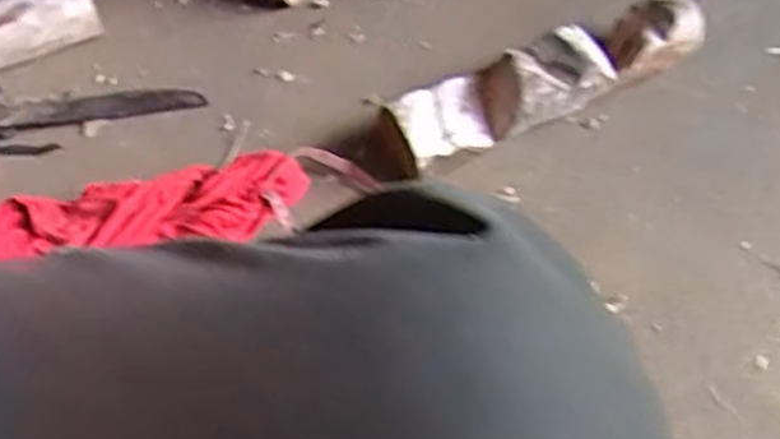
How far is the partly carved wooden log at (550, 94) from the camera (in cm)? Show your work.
Edges: (356, 162), (701, 10)
Physical size: about 33.6 cm
Size in the image = sqrt((701 - 356)^2 + (162 - 10)^2) = 377 px
Focal length: about 830 px
Distance from the camera = focal length * physical size / size in the image = 830 * 33.6 / 377 = 74.0 cm
